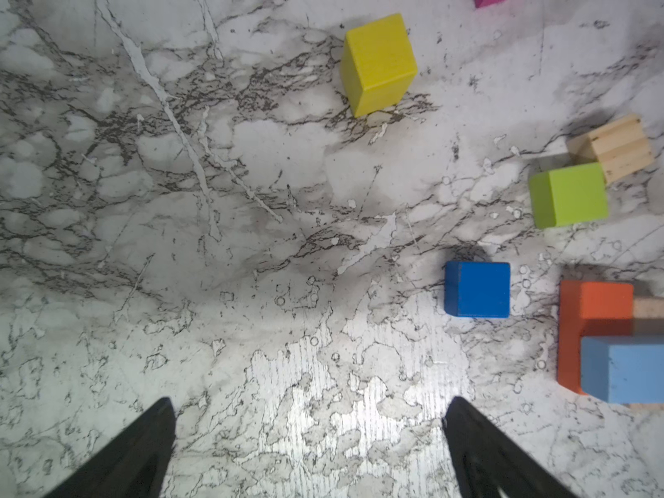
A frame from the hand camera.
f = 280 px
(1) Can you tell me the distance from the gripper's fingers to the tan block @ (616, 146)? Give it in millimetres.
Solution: 215
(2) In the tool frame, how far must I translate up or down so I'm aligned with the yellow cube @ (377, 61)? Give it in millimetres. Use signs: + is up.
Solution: 107
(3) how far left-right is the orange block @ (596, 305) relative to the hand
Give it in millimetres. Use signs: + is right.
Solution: 165
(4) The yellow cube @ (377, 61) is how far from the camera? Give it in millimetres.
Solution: 142
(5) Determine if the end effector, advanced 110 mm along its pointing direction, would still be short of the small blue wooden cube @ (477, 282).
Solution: No
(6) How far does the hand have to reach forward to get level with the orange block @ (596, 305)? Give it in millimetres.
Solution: 66
